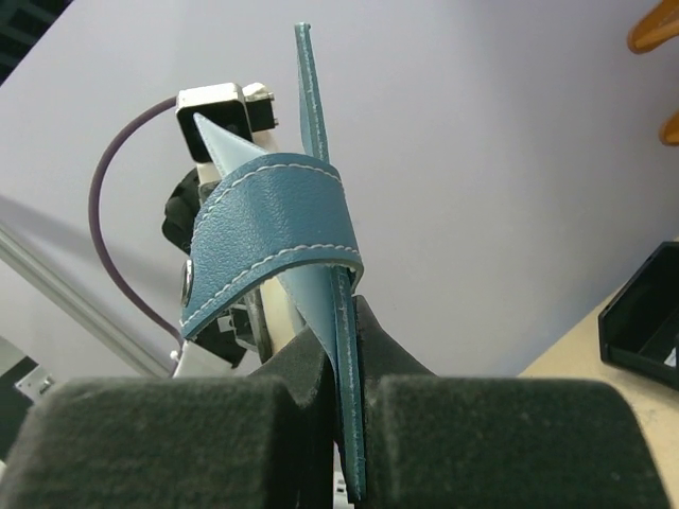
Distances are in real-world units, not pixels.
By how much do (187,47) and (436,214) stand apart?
448 mm

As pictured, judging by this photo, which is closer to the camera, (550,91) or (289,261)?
(289,261)

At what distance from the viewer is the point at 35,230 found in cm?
68.0

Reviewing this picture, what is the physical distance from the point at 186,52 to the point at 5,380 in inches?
37.02

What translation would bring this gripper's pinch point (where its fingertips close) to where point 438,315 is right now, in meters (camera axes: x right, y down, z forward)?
(0.159, 0.079, 0.564)

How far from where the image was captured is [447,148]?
2.099 feet

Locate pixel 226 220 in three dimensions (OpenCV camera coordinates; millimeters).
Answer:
(-27, -9, 94)

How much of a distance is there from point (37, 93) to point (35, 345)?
58.6cm

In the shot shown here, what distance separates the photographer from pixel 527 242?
0.677 meters

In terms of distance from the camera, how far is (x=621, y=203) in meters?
0.655

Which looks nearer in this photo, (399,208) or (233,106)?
(233,106)

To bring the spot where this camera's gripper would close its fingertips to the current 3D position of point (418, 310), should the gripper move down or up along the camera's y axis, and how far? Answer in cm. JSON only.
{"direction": "down", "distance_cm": 6.9}

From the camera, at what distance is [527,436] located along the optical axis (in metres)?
0.031

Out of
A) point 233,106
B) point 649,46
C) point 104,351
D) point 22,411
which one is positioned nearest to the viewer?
point 233,106

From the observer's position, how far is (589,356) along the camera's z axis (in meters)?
0.623

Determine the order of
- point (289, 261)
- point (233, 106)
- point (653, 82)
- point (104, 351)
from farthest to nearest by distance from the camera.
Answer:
point (104, 351), point (653, 82), point (233, 106), point (289, 261)

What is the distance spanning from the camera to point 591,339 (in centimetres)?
64.4

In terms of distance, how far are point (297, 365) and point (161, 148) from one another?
640 millimetres

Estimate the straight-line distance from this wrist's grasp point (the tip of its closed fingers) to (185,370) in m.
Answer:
0.298

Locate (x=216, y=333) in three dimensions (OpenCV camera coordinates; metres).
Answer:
(-0.113, 0.064, 0.361)

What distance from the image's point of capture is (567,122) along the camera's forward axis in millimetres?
625

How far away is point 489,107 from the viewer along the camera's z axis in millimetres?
623

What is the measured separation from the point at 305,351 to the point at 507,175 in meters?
0.632

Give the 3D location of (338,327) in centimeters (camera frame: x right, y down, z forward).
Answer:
(-0.2, 1.5, 9.3)

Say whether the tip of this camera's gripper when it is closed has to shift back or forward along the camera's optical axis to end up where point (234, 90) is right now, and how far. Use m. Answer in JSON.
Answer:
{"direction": "forward", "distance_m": 0.111}

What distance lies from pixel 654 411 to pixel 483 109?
1.501 feet
